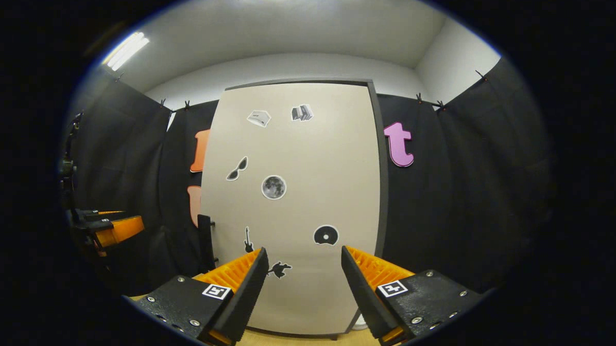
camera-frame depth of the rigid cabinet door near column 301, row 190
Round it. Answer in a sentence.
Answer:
Looking through the camera, the rigid cabinet door near column 301, row 190 is about 28 cm away.
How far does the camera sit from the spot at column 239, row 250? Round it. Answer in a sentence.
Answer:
The distance from the camera to the spot at column 239, row 250 is 26 cm.
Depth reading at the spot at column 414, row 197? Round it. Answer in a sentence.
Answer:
Measured from the camera, the spot at column 414, row 197 is 90 cm away.
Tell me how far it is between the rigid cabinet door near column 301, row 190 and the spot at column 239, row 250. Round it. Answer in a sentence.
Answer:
The real-world distance between the rigid cabinet door near column 301, row 190 and the spot at column 239, row 250 is approximately 18 cm.
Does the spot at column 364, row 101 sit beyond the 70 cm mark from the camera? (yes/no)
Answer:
no
